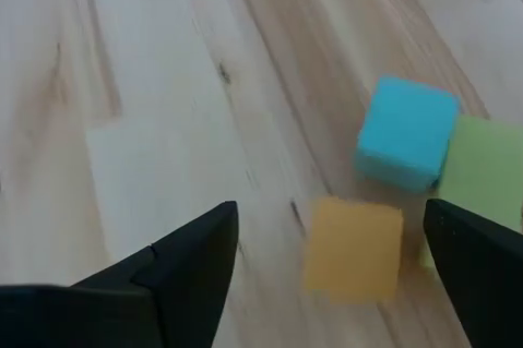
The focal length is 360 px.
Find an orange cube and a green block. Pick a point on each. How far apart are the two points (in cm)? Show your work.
Orange cube: at (353, 244), depth ≈ 11.1 cm
Green block: at (483, 174), depth ≈ 12.6 cm
Gap in the image plane ≈ 5.3 cm
Depth gap = 12.6 - 11.1 = 1.5 cm
Straight-line distance = sqrt(gap in the image plane^2 + depth gap^2) = sqrt(5.3^2 + 1.5^2) = 5.5 cm
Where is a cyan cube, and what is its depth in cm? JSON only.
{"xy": [406, 133], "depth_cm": 12.1}
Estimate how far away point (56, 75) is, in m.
0.182
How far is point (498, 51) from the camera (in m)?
0.160
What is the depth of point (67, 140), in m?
0.169
